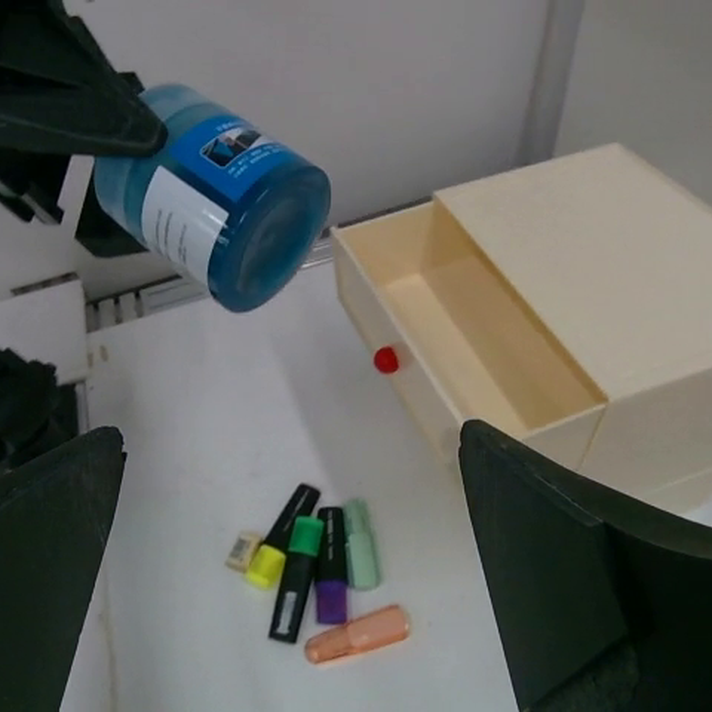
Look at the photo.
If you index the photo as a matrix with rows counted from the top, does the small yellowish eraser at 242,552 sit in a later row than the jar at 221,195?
yes

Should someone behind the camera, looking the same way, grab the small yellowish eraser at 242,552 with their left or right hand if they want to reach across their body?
right

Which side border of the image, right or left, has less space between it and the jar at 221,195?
left

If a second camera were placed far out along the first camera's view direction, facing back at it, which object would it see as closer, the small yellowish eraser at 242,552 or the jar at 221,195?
the small yellowish eraser

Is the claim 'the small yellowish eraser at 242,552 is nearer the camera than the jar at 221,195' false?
yes

